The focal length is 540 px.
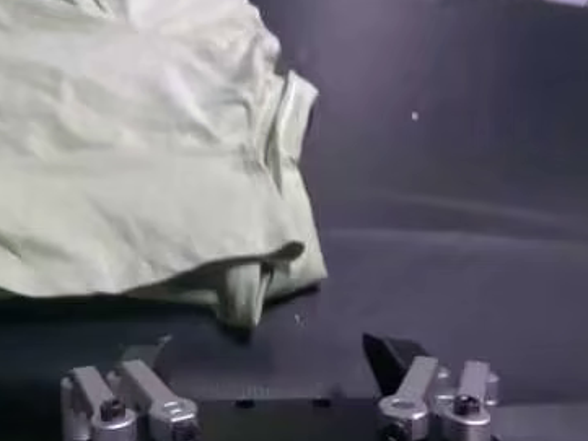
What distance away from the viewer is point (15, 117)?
34.0 centimetres

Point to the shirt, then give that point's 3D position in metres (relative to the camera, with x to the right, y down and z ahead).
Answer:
[49, 126], at (-0.161, -0.062, 0.338)

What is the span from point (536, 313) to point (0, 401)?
27.5 cm

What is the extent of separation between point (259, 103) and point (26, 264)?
0.20 m

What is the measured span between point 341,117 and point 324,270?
160 millimetres

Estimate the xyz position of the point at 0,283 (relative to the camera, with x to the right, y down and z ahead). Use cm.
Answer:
(-14.1, 3.0, 24.4)

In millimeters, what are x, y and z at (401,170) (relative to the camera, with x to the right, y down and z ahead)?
(74, -35, 382)

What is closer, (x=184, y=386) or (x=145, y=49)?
(x=184, y=386)

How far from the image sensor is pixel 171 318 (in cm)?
26.5

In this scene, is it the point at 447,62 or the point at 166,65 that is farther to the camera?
the point at 447,62

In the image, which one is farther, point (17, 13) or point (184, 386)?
point (17, 13)

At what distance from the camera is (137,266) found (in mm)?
269

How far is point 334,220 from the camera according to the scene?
0.33 meters

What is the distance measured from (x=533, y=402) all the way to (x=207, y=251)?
6.86 inches

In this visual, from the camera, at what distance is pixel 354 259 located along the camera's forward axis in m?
0.31

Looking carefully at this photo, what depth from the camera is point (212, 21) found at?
49.5 centimetres

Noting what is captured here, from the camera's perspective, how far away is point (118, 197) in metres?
0.30

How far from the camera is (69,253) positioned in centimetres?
26.5
